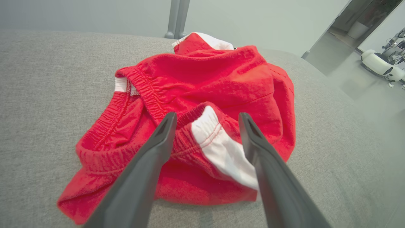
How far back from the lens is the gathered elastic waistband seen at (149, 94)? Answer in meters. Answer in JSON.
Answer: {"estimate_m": 0.164}
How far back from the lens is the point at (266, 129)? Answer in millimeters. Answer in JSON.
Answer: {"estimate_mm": 151}
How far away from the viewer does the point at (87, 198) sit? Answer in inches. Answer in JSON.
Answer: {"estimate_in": 4.5}
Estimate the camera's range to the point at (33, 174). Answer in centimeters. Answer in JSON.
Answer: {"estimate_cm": 11.3}
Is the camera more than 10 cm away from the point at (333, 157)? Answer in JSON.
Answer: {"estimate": true}
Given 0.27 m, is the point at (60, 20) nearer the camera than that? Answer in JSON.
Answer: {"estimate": false}
